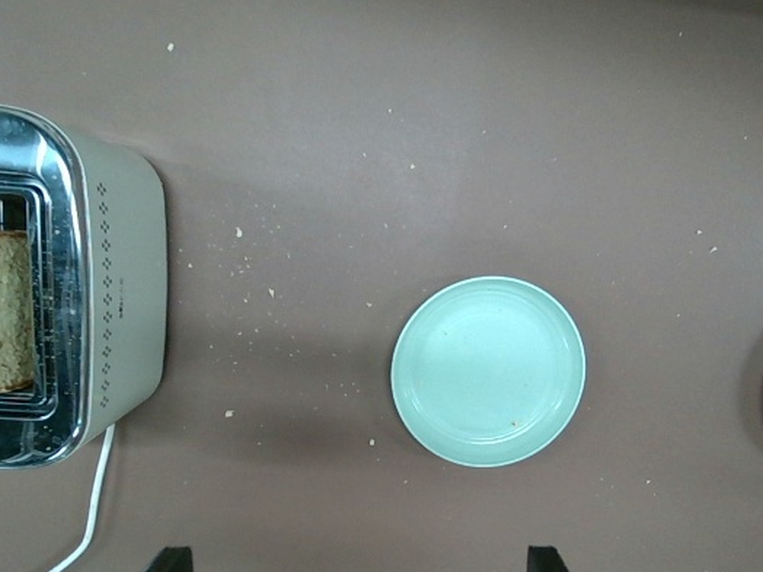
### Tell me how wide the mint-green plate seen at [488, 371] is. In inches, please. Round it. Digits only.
8

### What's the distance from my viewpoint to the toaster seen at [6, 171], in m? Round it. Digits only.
0.36

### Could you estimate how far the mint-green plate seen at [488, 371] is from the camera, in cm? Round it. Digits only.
58

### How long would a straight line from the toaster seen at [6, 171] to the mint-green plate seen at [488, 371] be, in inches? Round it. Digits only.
17

